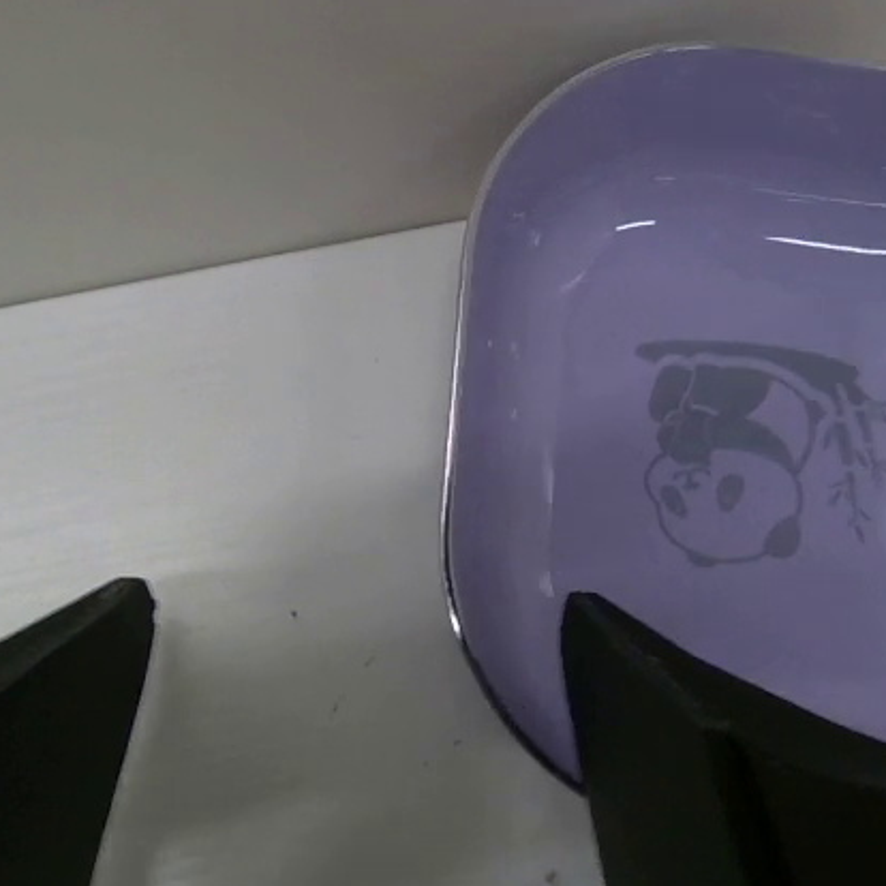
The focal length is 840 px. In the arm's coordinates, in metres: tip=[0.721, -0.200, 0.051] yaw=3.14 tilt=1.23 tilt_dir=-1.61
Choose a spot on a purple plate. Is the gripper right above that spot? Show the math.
Purple plate: pixel (762, 386)
Spot straight below the gripper: (346, 620)
Error right in the picture ≈ 0.090 m
Error up in the picture ≈ 0.053 m
Picture right, in the arm's axes = (cos(yaw), sin(yaw)) = (cos(3.14), sin(3.14)) = (-1.000, 0.002)
Picture up, in the arm's axes = (-sin(yaw), cos(yaw)) = (-0.002, -1.000)
Move = error right × picture right + error up × picture up = 0.090 × (-1.000, 0.002) + 0.053 × (-0.002, -1.000) = (-0.090, -0.053) m
New position = tip + move = (0.721, -0.200) + (-0.090, -0.053) = (0.631, -0.253) m
Distance to move = √((-0.090)² + (-0.053)²) = 0.104 m
Lined up (within 0.02 m)? 0.104 ≥ 0.02, so no
